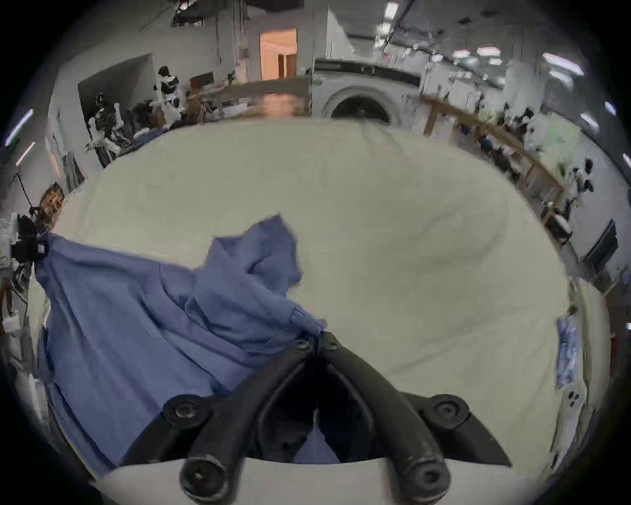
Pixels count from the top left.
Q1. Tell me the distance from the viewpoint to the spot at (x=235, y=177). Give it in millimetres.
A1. I'd say 287 mm.

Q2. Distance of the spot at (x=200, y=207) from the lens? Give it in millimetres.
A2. It's roughly 239 mm from the lens.

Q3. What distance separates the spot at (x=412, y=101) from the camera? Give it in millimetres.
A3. Depth: 693 mm.

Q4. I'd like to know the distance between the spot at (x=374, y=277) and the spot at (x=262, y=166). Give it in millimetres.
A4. It comes to 269 mm.

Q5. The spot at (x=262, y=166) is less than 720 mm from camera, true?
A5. Yes.

